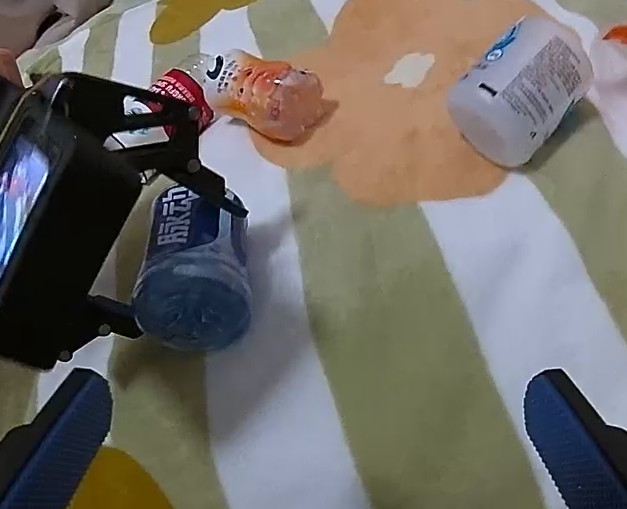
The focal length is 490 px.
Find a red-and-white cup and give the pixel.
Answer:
(175,89)

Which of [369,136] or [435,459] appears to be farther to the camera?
[369,136]

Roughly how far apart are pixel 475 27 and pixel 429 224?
19.7 centimetres

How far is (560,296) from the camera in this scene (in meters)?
0.206

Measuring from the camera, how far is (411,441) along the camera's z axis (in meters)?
0.202

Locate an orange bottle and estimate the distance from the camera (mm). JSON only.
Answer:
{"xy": [267, 89], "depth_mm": 327}

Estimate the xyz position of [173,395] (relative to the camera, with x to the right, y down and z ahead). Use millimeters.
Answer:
(-76, 77, 253)

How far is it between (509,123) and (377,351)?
0.132m

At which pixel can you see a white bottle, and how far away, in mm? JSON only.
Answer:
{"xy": [523, 89], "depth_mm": 224}

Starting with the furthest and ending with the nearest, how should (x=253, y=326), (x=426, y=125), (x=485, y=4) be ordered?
(x=485, y=4)
(x=426, y=125)
(x=253, y=326)

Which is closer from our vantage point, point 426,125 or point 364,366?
point 364,366

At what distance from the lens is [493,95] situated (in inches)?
8.93

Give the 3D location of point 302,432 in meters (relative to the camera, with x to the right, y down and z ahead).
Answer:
(-0.005, 0.084, 0.220)

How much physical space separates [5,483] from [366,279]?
0.202 m

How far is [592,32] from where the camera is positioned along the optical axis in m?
0.297

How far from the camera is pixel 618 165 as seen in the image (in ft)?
0.746

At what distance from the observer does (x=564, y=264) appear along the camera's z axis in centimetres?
21.2

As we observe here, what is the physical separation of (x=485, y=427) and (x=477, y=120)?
0.504 feet

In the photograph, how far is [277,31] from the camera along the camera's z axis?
1.484 feet

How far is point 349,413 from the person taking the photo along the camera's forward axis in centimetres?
21.7
